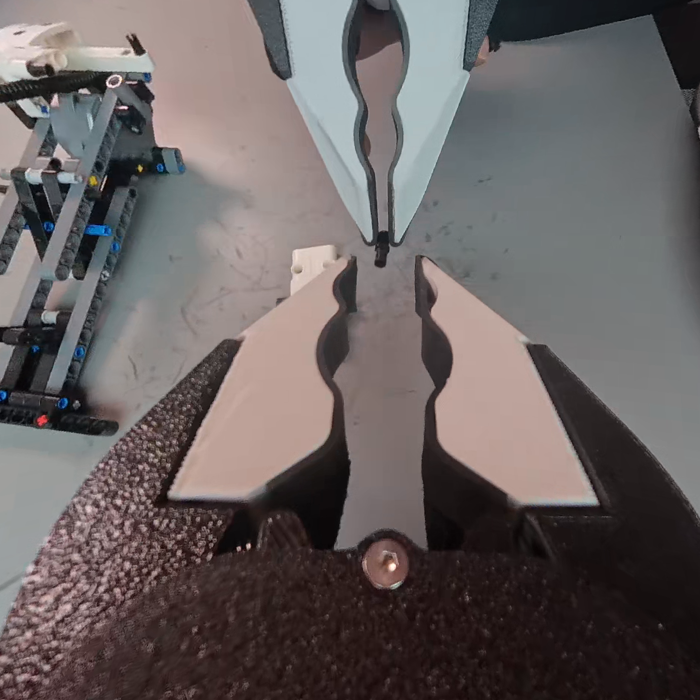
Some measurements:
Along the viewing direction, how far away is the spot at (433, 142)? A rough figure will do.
around 5 inches

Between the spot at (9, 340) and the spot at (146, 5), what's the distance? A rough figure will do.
around 12 inches

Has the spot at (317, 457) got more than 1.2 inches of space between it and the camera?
yes

